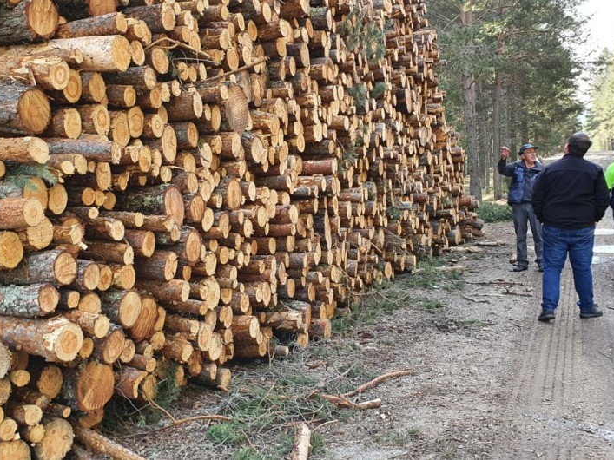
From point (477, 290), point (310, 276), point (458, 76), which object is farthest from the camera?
point (458, 76)

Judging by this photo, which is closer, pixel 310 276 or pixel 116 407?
pixel 116 407

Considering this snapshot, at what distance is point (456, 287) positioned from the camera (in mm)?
8645

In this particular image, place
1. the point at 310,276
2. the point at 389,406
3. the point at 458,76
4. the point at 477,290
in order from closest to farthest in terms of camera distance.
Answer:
the point at 389,406, the point at 310,276, the point at 477,290, the point at 458,76

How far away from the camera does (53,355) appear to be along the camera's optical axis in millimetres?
3458

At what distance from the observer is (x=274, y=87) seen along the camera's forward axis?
22.1ft

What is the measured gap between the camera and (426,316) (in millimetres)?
7285

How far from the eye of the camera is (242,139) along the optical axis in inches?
228

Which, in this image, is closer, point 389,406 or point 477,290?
point 389,406

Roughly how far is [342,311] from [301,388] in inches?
98.6

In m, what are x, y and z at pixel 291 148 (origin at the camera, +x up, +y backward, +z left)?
(0.99, -7.29, 0.19)

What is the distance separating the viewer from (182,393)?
16.2 feet

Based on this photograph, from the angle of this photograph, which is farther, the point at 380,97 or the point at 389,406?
the point at 380,97

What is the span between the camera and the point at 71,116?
4.16 metres

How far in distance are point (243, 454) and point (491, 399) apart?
201cm

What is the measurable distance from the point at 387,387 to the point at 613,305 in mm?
3567

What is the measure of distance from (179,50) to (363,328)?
12.0ft

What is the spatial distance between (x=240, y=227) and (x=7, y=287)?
2.32m

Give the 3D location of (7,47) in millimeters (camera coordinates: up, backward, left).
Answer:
(1362, -4361, 2232)

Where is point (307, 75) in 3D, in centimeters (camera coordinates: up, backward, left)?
(187, -722, 0)

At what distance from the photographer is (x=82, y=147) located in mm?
4098

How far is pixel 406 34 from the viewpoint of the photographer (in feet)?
38.0

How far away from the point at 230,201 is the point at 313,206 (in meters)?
1.56
